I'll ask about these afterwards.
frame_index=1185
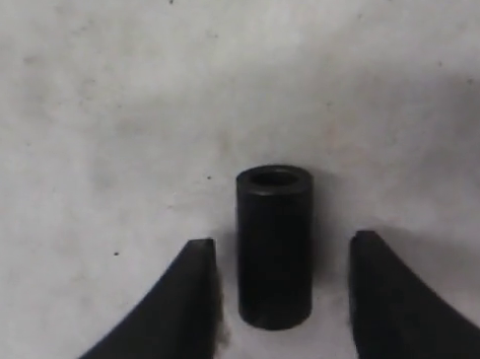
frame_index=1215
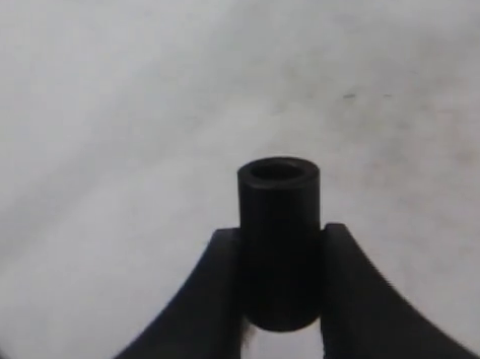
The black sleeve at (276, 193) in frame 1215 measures 1.8 cm across.
